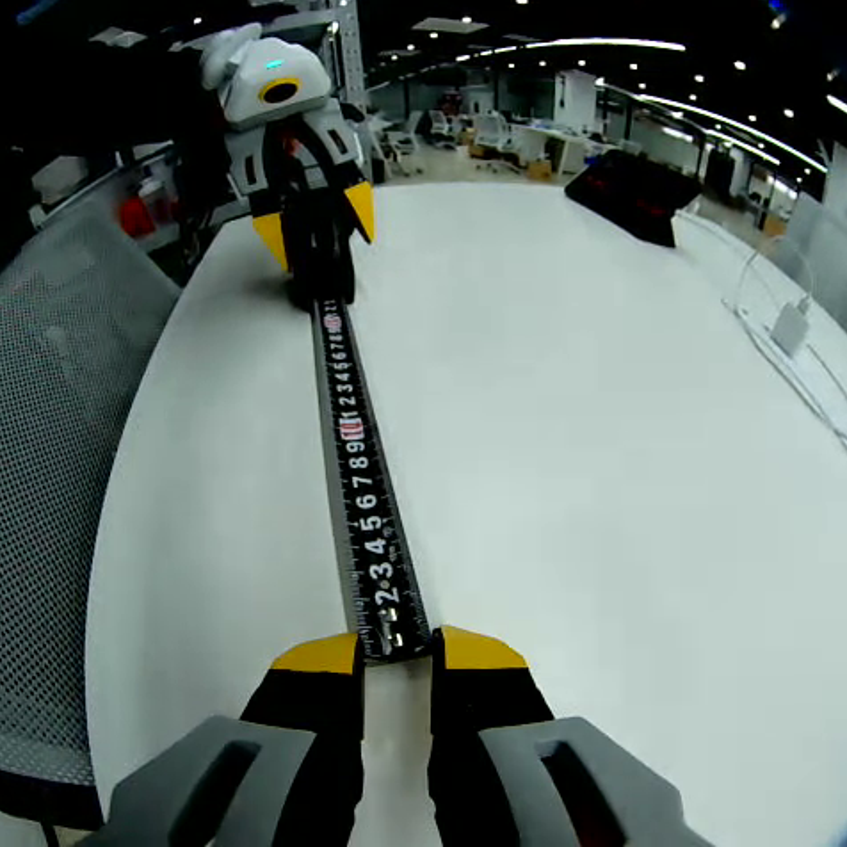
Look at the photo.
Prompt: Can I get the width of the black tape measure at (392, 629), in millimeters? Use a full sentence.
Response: The real width of the black tape measure at (392, 629) is roughly 25 mm.

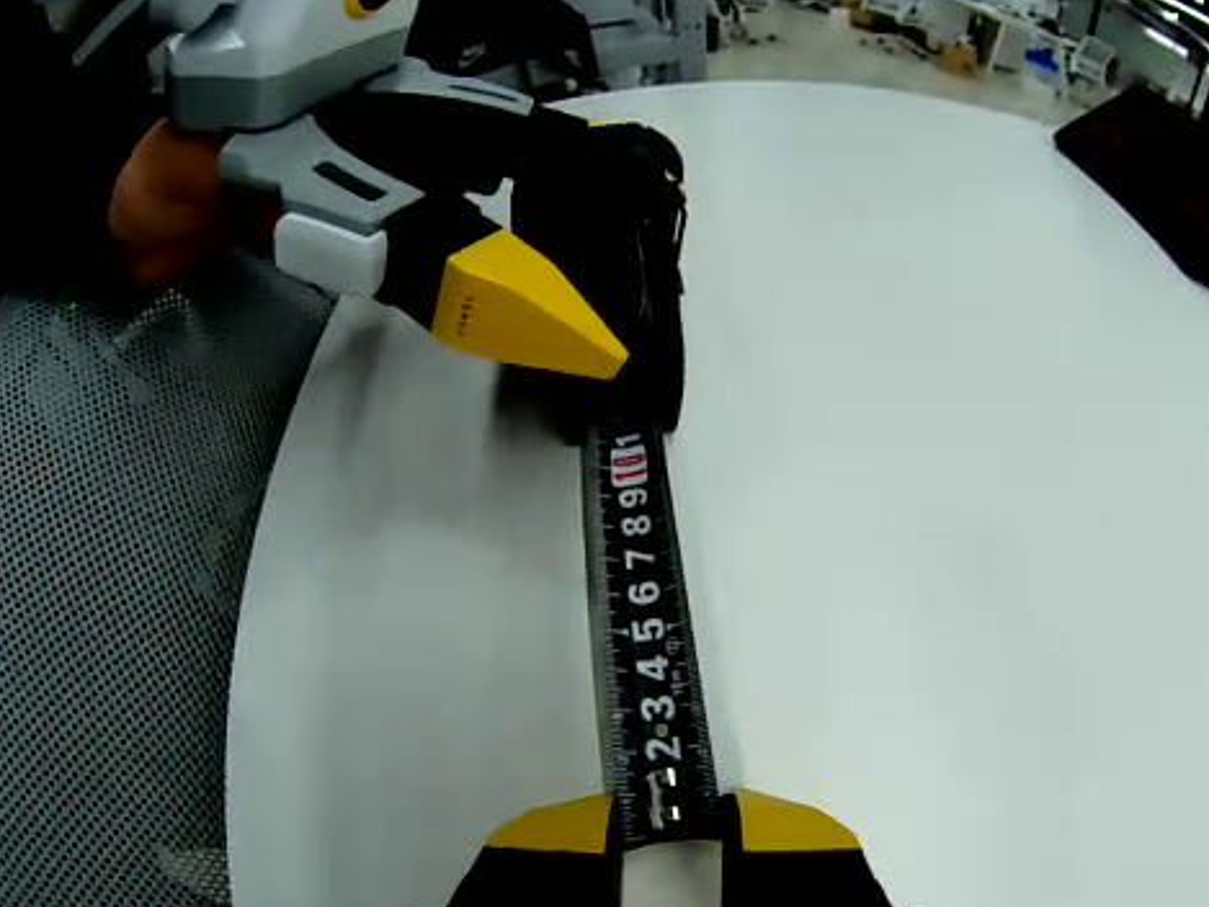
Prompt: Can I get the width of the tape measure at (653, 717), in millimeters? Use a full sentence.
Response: The real width of the tape measure at (653, 717) is roughly 22 mm.

